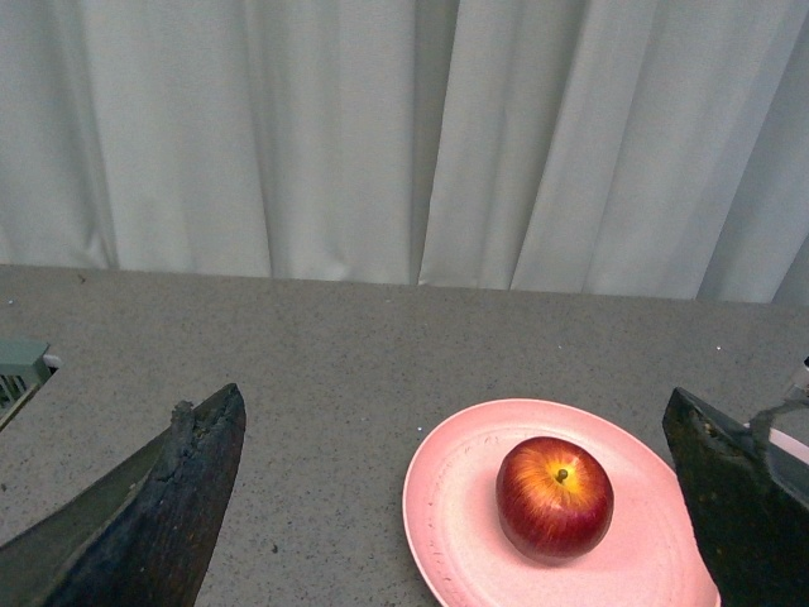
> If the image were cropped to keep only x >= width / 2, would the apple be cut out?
no
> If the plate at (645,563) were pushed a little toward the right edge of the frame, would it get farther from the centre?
yes
